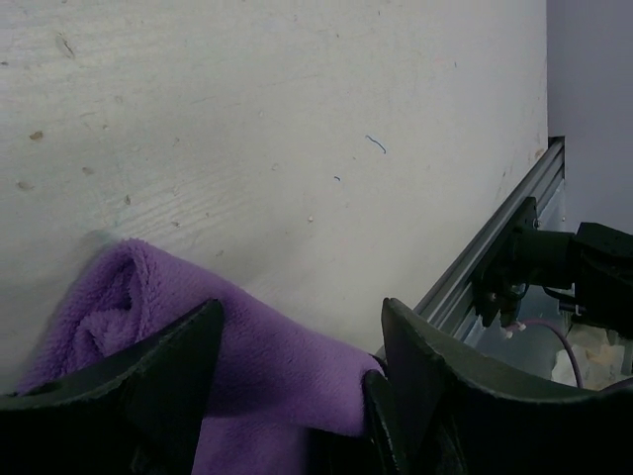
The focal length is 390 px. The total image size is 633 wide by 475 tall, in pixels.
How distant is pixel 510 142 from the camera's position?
1.452ft

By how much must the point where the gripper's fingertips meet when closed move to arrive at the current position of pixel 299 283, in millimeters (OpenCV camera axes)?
(-4, -2, 55)

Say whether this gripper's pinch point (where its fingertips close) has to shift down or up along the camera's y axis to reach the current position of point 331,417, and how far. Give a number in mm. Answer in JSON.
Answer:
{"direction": "down", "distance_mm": 51}

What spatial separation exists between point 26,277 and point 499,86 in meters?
0.432

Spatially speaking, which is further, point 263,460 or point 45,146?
point 263,460

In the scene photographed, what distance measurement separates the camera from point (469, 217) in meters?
0.369

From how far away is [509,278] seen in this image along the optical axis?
0.428 meters

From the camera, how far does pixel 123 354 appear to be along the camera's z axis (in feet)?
0.303

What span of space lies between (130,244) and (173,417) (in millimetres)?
62

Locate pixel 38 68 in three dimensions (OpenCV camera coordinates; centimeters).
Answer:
(-8.4, -5.1, 11.3)

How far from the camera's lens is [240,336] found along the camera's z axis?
0.146m

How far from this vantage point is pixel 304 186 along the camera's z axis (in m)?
0.200

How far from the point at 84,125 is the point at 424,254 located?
0.815 feet

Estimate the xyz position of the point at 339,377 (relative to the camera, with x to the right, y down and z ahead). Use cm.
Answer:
(0.7, 5.9, 16.7)

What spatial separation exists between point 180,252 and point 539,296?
597 mm

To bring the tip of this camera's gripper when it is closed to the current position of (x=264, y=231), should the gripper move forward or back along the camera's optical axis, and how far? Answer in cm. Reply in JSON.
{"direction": "forward", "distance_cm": 3.5}

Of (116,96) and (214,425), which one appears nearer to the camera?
(116,96)

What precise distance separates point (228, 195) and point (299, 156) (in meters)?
0.047

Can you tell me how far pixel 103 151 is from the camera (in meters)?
0.128

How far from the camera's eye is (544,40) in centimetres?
50.8

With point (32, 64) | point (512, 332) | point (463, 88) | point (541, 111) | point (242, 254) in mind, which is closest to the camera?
point (32, 64)

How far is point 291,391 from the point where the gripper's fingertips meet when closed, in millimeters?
37

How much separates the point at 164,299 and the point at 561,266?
401mm

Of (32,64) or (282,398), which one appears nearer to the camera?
(32,64)

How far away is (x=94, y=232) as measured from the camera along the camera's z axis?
0.128 meters

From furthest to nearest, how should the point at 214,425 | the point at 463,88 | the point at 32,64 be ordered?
the point at 463,88 > the point at 214,425 > the point at 32,64

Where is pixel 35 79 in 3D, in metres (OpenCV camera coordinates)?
(-0.085, -0.047, 0.112)
